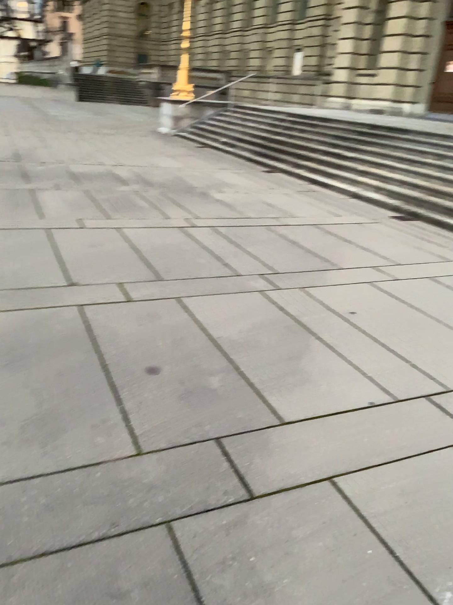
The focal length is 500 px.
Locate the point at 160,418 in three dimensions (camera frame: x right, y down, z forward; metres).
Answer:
(-0.33, 0.61, 2.51)

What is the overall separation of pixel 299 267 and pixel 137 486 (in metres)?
3.26

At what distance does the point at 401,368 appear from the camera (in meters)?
3.25

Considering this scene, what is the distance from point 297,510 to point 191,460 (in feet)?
1.67

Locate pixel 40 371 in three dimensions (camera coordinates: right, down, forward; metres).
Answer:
(-1.04, 0.42, 2.79)

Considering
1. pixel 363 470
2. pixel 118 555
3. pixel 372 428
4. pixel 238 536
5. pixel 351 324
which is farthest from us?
pixel 351 324

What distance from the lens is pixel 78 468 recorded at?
83.7 inches

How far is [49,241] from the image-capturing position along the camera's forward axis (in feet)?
16.1

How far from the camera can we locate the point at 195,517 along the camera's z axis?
6.37ft

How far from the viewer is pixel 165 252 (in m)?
4.93

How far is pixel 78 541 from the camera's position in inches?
70.2

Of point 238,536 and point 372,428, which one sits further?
point 372,428

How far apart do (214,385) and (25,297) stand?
5.61ft

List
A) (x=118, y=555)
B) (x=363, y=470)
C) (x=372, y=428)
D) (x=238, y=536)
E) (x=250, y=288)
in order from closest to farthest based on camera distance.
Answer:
(x=118, y=555), (x=238, y=536), (x=363, y=470), (x=372, y=428), (x=250, y=288)

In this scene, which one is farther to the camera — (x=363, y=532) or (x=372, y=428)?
(x=372, y=428)

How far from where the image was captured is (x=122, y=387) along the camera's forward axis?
107 inches

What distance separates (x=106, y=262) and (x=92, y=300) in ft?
2.78

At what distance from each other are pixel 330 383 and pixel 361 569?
1300 millimetres

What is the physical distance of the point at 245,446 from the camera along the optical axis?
93.3 inches

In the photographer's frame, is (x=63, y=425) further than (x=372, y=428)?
No

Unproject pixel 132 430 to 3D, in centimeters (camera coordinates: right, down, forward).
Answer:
(-45, 64, 239)

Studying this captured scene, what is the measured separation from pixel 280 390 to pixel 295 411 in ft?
0.69

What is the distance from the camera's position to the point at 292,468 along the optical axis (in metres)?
2.27
